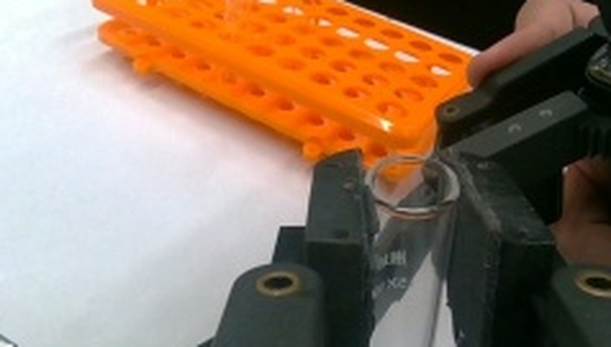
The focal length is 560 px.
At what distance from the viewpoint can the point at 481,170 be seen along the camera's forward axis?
0.099m

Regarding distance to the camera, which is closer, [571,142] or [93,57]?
[571,142]

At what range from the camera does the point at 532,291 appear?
0.076 m

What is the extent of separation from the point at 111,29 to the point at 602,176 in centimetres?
33.2

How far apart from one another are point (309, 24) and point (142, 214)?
6.74 inches

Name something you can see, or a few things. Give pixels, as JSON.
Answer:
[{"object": "clear glass test tube", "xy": [406, 281]}]

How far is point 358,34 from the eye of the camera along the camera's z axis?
14.68 inches

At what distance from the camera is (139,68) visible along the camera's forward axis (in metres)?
0.373

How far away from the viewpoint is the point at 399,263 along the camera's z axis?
0.300 ft

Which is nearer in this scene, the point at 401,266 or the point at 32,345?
the point at 401,266

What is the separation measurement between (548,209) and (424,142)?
0.139 m

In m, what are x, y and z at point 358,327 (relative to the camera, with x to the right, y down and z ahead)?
(0.008, 0.023, 0.081)

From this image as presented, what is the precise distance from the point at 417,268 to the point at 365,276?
16mm

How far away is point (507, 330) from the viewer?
0.077 meters

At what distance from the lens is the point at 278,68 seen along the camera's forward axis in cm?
32.6

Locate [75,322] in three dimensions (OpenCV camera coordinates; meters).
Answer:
(-0.095, 0.062, 0.238)

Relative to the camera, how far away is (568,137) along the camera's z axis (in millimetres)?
148

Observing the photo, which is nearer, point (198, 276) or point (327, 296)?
point (327, 296)
